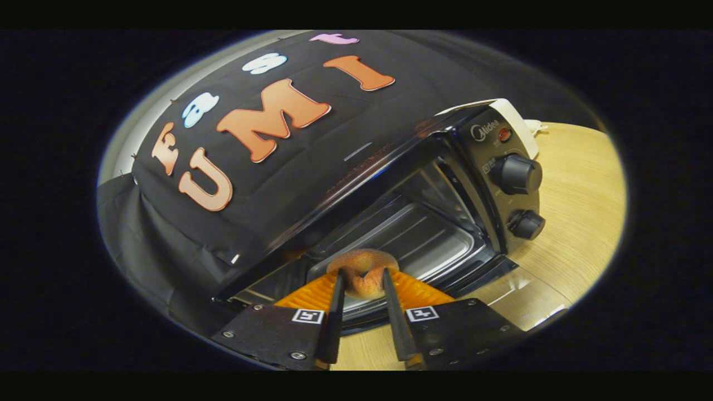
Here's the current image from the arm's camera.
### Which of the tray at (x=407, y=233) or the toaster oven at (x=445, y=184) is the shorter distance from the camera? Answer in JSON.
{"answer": "toaster oven"}

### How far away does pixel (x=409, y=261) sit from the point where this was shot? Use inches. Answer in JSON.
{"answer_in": 7.4}

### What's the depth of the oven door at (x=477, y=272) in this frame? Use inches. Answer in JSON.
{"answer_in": 5.9}

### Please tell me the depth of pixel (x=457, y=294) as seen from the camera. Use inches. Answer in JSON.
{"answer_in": 6.3}

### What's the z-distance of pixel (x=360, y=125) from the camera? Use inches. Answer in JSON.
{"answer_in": 21.7}

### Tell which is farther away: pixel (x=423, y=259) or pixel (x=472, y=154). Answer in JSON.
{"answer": "pixel (x=423, y=259)"}

